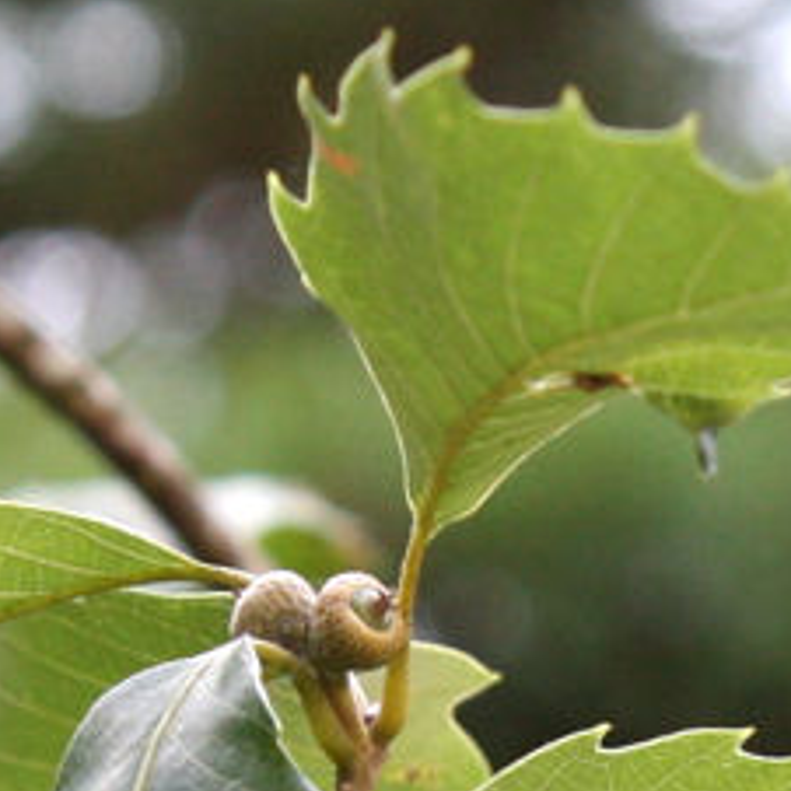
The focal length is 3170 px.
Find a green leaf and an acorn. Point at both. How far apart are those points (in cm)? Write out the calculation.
Green leaf: at (603, 274), depth: about 31.2 cm
Acorn: at (355, 624), depth: about 34.2 cm
Difference in the image plane: about 4.3 cm
Depth difference = 34.2 - 31.2 = 3.0 cm
Total distance = sqrt(difference in the image plane^2 + depth difference^2) = sqrt(4.3^2 + 3.0^2) = 5.2 cm
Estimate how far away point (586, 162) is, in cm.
30.4
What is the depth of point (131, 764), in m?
0.328
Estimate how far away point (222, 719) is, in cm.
32.7
